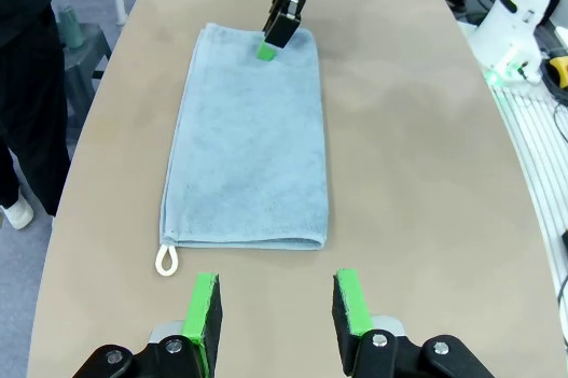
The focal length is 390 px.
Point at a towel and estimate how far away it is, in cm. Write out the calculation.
Pixel: (251, 139)
Endpoints: (172, 148), (326, 156)
Size in the image = sqrt((326 - 172)**2 + (156 - 148)**2) = 154 px
Physical size ~ 17.9 cm
Distance = focal length * physical size / size in the image = 390 * 17.9 / 154 = 45.3 cm
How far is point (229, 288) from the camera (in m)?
0.367
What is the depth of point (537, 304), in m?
0.387
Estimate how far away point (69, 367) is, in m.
0.304
